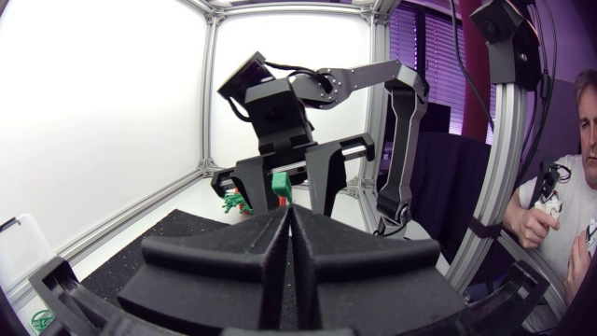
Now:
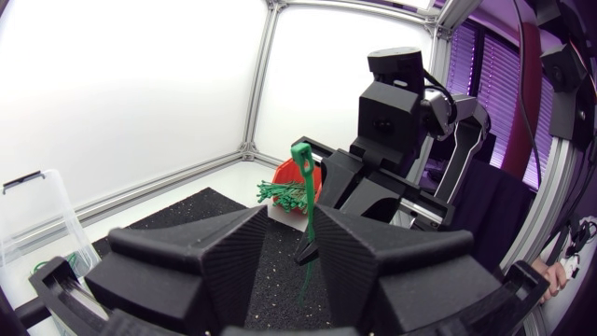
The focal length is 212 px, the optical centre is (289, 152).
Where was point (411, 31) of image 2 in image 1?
[349, 22]
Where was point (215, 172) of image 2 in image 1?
[179, 193]
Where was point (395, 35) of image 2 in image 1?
[334, 29]
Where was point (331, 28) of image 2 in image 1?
[270, 33]
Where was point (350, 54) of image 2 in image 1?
[291, 55]
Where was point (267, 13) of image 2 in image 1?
[206, 28]
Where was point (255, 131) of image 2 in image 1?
[210, 146]
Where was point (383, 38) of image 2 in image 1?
[322, 34]
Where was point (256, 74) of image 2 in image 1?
[203, 90]
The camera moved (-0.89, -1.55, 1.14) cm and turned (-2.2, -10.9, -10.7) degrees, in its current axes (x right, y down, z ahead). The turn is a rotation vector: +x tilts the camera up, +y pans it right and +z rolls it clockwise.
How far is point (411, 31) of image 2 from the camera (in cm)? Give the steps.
In image 1: (349, 22)
Lens distortion: too large to triangulate
Estimated depth ≈ 63.8 cm
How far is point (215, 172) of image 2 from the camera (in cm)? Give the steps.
In image 1: (179, 193)
Lens distortion: too large to triangulate
Estimated depth ≈ 78.5 cm
